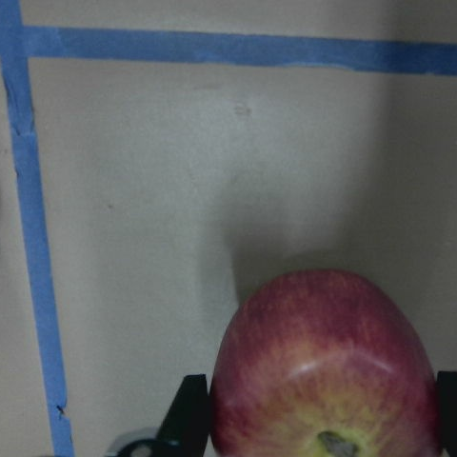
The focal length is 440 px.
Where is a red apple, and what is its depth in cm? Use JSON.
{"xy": [324, 373], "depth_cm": 13.1}
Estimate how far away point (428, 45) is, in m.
0.155
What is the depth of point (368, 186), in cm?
17.2
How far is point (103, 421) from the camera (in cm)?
21.5
